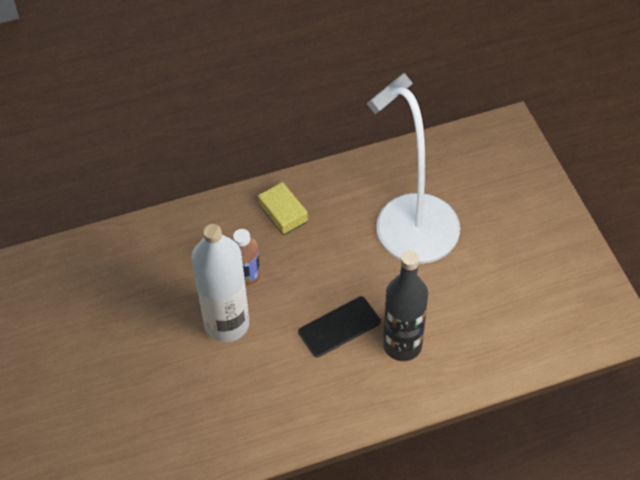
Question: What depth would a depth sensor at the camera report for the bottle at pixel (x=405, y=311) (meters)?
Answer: 2.12 m

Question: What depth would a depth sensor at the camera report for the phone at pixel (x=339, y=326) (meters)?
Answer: 2.31 m

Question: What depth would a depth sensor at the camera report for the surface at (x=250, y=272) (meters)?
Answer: 2.33 m

